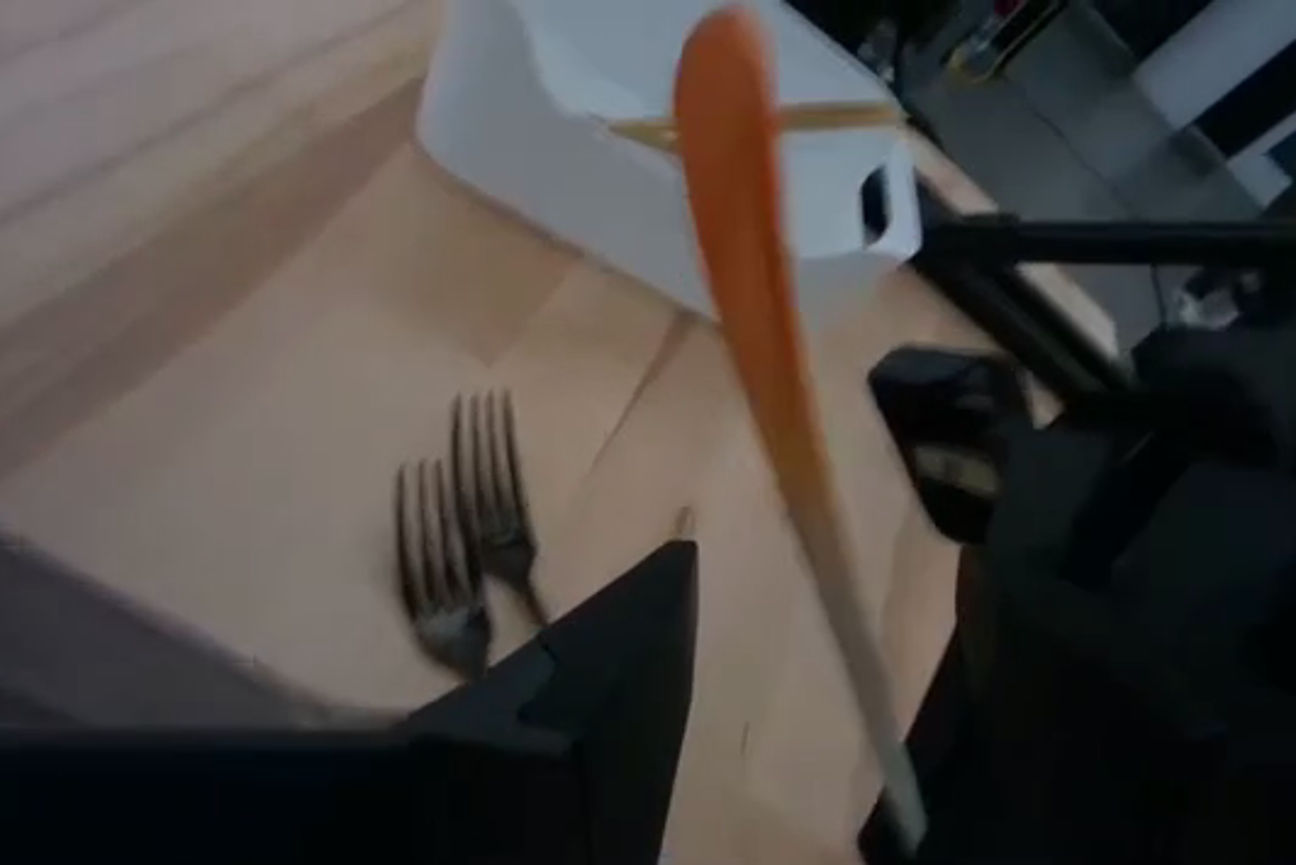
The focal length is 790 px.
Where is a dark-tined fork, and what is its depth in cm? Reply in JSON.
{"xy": [437, 571], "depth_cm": 21.6}
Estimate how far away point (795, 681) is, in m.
0.277
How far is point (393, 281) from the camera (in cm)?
25.5
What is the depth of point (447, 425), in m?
0.242
